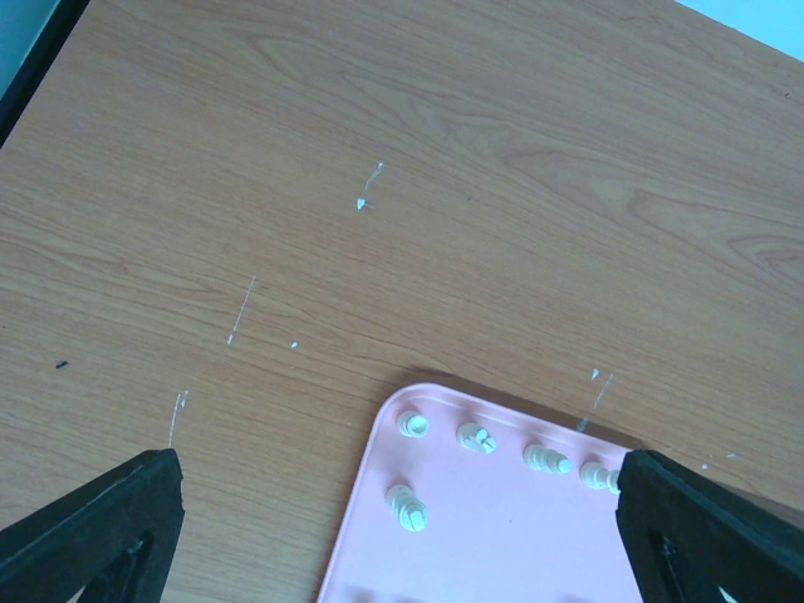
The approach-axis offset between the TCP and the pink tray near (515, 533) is 15.6 centimetres.
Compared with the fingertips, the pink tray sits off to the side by 7.6 centimetres to the right.
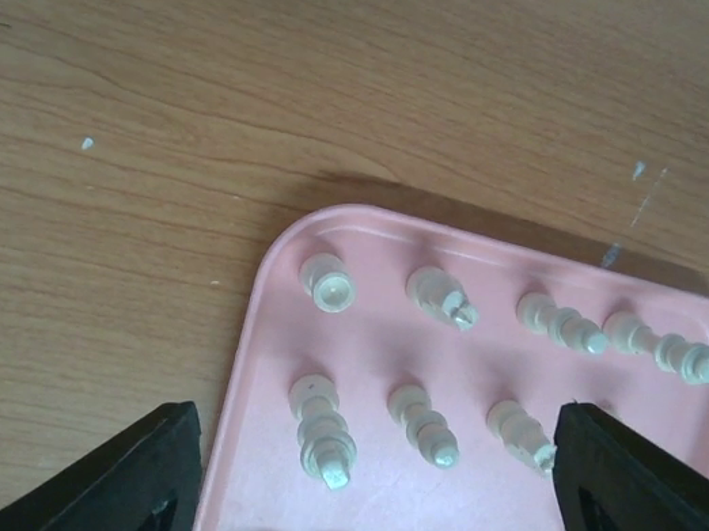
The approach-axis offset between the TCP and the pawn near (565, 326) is 8.7 centimetres.
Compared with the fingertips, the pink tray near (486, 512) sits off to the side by 4.7 centimetres to the right.
